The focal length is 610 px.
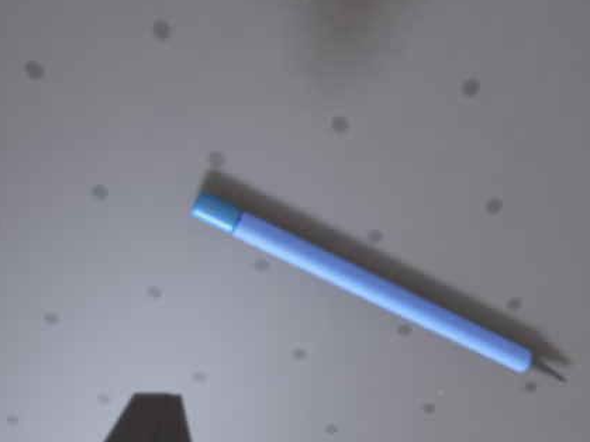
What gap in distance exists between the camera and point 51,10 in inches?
6.52

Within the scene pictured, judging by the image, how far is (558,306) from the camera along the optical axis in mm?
193

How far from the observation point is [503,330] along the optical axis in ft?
0.652

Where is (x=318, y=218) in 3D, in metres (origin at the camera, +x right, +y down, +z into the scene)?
(0.007, -0.001, 0.186)

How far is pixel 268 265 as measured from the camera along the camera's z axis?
195mm

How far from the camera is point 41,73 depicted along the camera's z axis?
173 mm

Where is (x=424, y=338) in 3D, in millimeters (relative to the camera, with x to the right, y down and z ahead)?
(44, 40, 203)

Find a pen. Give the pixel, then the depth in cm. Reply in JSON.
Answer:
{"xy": [365, 285], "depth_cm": 18.7}

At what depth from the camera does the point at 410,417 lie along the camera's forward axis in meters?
0.220

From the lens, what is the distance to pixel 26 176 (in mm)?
188

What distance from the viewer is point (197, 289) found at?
0.201m
